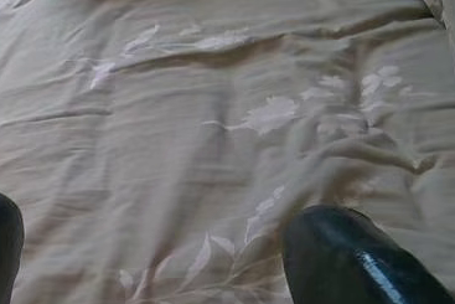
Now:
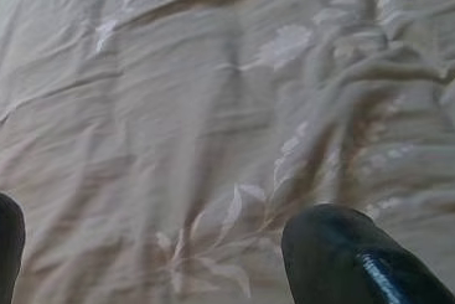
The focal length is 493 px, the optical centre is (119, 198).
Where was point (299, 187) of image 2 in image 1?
[269, 247]
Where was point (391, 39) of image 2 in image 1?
[371, 125]
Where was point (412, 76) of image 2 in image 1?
[387, 161]
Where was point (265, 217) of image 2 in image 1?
[232, 271]
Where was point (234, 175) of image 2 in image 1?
[207, 225]
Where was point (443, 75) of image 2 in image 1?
[416, 165]
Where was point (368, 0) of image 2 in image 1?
[354, 87]
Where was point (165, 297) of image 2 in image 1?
out of view
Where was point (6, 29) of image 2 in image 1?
[5, 52]
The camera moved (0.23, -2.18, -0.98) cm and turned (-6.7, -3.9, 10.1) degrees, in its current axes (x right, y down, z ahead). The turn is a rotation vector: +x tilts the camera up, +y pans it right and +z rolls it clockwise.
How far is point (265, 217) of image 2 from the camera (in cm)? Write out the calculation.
Match in image 1: (232, 271)
Lens distortion: small
Without the rotation = (232, 271) rotated by (6.7, 3.9, -10.1) degrees = (273, 190)
Shift in y = 190 − 217 = -27 px
Pixels from centre = 190 − 198 = -8 px
Depth = (focal length × move down − pixels from centre × move ahead) / shift = (493 × (-2.18) − (-8) × (-0.98)) / (-27) = (-1074.74 − 7.84) / (-27) = -1082.58 / (-27) = 40.1 cm
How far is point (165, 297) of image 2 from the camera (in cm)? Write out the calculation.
Match in image 1: out of view, so can't triangulate
Depth ≈ 40.1 cm
